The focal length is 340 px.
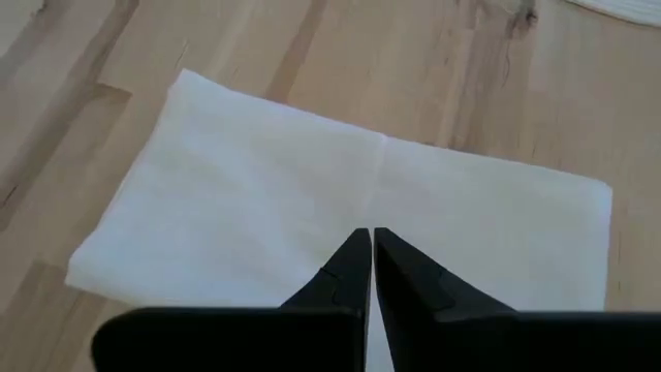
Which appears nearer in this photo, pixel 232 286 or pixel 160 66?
pixel 232 286

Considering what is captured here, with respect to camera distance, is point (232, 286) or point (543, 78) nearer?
point (232, 286)

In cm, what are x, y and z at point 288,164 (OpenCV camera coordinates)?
(-2.5, -1.4, 18.9)

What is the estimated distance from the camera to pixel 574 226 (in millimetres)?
180

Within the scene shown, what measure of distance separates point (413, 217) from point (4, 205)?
224 millimetres

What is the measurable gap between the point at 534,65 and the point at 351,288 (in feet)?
0.708

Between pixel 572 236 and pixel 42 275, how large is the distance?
28.0 cm

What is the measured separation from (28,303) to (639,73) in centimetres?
37.5

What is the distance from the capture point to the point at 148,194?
18.3 centimetres

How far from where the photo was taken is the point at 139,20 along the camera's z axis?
0.722 ft

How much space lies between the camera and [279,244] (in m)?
0.176

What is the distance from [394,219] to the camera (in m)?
0.181

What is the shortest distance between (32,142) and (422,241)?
231mm

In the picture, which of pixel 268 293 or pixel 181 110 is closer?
pixel 268 293

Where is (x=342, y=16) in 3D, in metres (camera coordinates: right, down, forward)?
(0.006, -0.115, 0.221)

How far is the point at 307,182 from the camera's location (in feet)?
0.612

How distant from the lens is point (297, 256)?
0.572 ft

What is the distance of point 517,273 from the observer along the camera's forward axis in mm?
173

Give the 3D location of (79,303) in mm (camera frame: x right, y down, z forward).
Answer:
(-129, 57, 167)

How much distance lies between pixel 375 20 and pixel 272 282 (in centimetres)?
17.8

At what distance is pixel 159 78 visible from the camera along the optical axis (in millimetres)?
206
